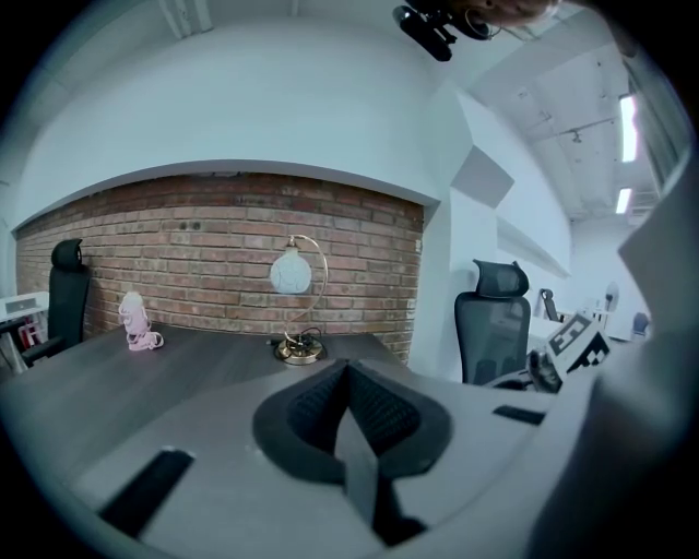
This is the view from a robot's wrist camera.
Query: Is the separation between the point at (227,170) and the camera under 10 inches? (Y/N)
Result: N
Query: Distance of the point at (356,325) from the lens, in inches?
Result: About 29.6 inches from the camera.
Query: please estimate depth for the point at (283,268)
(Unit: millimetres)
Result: Somewhere near 471 millimetres.
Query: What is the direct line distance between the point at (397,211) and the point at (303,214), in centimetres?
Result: My estimate is 45.2 centimetres.
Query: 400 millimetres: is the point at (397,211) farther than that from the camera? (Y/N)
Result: Y
